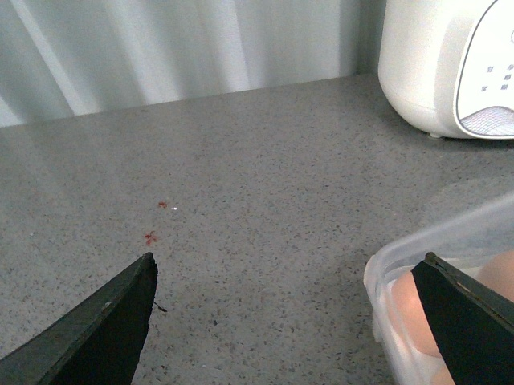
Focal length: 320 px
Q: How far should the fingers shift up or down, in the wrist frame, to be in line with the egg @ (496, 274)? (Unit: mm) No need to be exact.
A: 41 down
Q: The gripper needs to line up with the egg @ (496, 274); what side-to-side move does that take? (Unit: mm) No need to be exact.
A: 109 to the right
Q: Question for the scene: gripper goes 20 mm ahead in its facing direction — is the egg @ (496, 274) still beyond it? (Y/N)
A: Y
